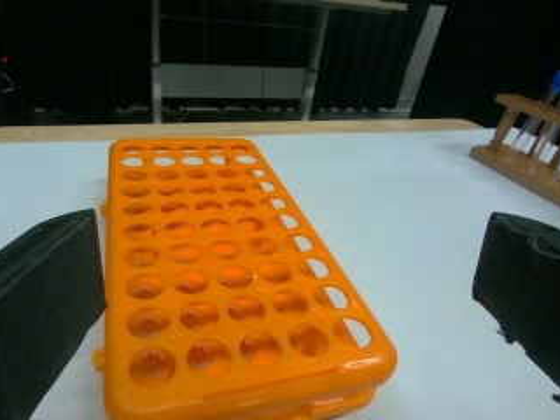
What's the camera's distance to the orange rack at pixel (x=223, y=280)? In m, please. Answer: 0.198 metres.
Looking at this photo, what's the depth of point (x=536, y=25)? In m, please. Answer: 1.183 metres.
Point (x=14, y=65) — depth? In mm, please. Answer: 1643 millimetres.
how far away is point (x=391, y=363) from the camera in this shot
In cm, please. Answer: 17.1 centimetres.
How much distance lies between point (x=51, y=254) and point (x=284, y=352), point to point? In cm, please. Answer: 11.9 centimetres.
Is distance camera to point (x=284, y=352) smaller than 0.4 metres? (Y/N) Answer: Y.
